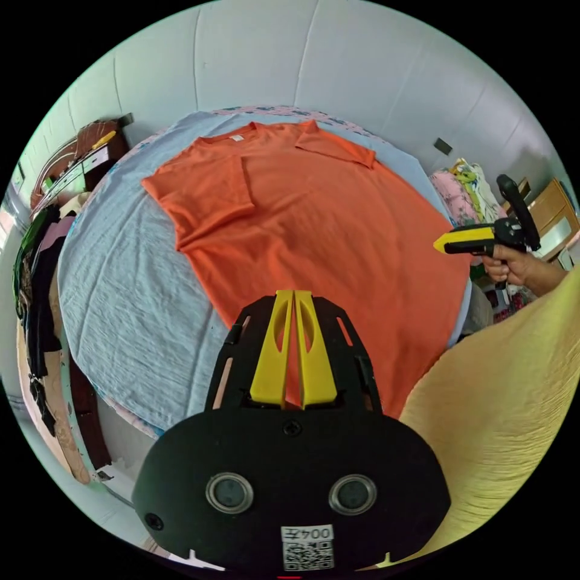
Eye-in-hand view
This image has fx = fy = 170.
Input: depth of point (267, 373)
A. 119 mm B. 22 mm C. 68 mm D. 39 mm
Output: C. 68 mm
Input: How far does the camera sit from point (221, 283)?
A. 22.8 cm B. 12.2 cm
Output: A. 22.8 cm
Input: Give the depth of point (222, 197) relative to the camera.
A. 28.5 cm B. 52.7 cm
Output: A. 28.5 cm
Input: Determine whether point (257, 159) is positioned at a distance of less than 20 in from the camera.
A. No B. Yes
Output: B. Yes
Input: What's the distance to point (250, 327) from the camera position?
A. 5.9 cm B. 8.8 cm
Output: B. 8.8 cm
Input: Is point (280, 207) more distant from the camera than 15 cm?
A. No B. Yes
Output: B. Yes
